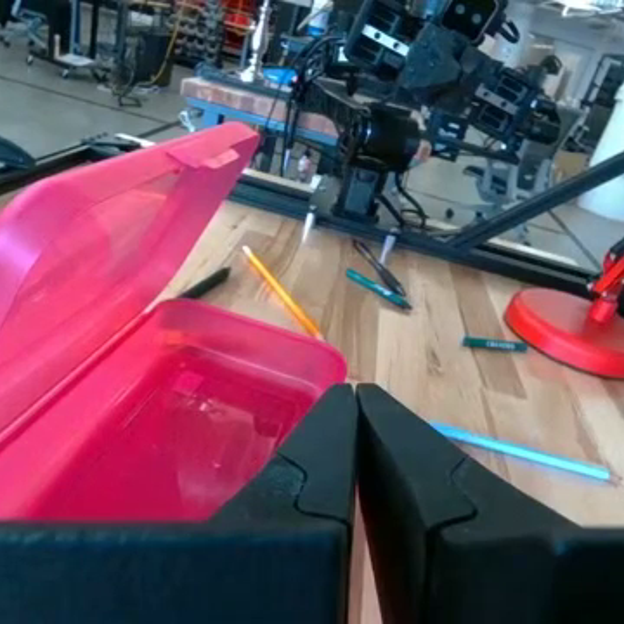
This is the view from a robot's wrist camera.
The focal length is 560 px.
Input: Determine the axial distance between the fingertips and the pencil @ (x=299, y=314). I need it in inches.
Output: 14.9 inches in the pointing direction.
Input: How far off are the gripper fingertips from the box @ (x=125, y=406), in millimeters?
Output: My estimate: 265 millimeters.
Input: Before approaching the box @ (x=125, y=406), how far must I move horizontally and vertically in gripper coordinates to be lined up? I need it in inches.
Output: The in-plane displacement from the gripper axis to the box @ (x=125, y=406) amounts to 4.8 inches left and 4.4 inches down.
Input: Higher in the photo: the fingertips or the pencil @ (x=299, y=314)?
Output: The pencil @ (x=299, y=314) is higher in the photo.
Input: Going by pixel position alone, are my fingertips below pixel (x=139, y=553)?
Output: No.
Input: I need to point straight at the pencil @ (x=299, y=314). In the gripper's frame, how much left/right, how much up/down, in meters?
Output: The gripper should go 0.020 meters left and 0.115 meters down.
